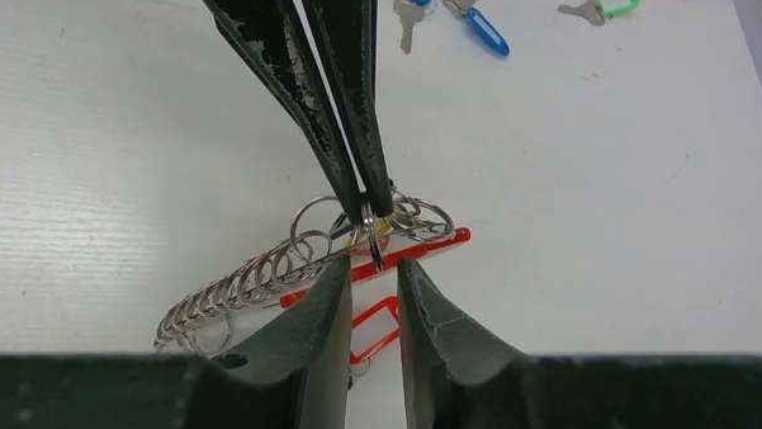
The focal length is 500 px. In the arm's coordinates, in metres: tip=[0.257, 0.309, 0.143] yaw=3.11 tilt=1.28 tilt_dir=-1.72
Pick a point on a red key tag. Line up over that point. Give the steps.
Red key tag: pixel (375, 328)
Spot straight below the gripper: (281, 325)
Gap right in the picture ≈ 0.054 m
Gap up in the picture ≈ 0.002 m
Picture right, in the arm's axes = (cos(yaw), sin(yaw)) = (cos(3.11), sin(3.11)) = (-1.000, 0.032)
Picture up, in the arm's axes = (-sin(yaw), cos(yaw)) = (-0.032, -1.000)
Move = gap right · picture right + gap up · picture up = 0.054 · (-1.000, 0.032) + 0.002 · (-0.032, -1.000) = (-0.054, 0.000) m
Target = tip + move = (0.257, 0.309) + (-0.054, 0.000) = (0.203, 0.309) m
Length of the move = √((-0.054)² + 0.000²) = 0.054 m
Lined up already (within 0.02 m)? 0.054 ≥ 0.02, so no
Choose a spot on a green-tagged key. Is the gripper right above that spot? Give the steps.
Green-tagged key: pixel (614, 1)
Spot straight below the gripper: (281, 325)
Gap right in the picture ≈ 0.288 m
Gap up in the picture ≈ 0.314 m
Picture right, in the arm's axes = (cos(yaw), sin(yaw)) = (cos(3.11), sin(3.11)) = (-1.000, 0.032)
Picture up, in the arm's axes = (-sin(yaw), cos(yaw)) = (-0.032, -1.000)
Move = gap right · picture right + gap up · picture up = 0.288 · (-1.000, 0.032) + 0.314 · (-0.032, -1.000) = (-0.298, -0.305) m
Target = tip + move = (0.257, 0.309) + (-0.298, -0.305) = (-0.041, 0.004) m
Length of the move = √((-0.298)² + (-0.305)²) = 0.426 m
Lined up (within 0.02 m)? 0.426 ≥ 0.02, so no
